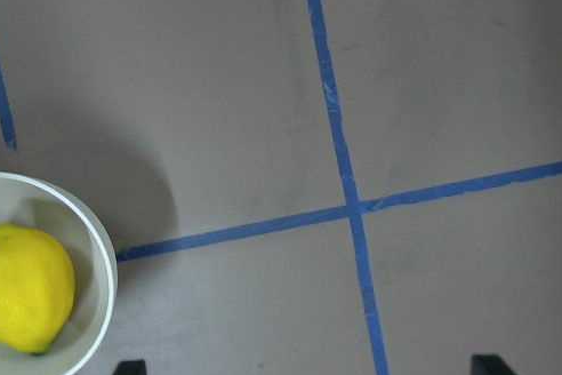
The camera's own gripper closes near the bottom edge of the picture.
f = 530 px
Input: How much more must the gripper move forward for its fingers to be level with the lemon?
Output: 19.3 centimetres
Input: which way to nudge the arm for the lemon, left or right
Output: left
